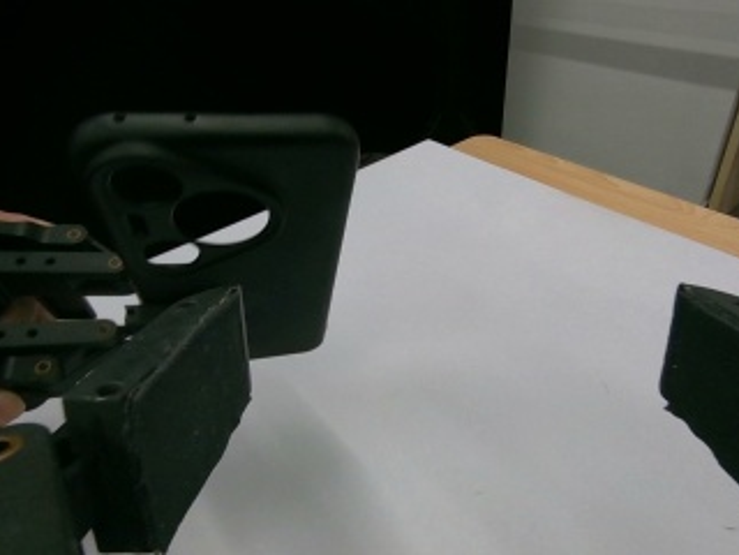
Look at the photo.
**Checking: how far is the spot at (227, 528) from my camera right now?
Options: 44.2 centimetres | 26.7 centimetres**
26.7 centimetres

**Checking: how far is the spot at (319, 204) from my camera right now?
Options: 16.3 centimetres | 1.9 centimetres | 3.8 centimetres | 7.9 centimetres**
16.3 centimetres

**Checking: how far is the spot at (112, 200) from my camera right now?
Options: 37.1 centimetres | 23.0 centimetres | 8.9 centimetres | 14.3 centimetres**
14.3 centimetres

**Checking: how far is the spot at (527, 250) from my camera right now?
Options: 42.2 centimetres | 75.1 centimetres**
42.2 centimetres

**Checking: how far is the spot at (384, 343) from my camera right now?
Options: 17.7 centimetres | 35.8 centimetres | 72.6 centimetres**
35.8 centimetres

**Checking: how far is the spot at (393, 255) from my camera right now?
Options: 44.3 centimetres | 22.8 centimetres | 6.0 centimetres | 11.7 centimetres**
44.3 centimetres

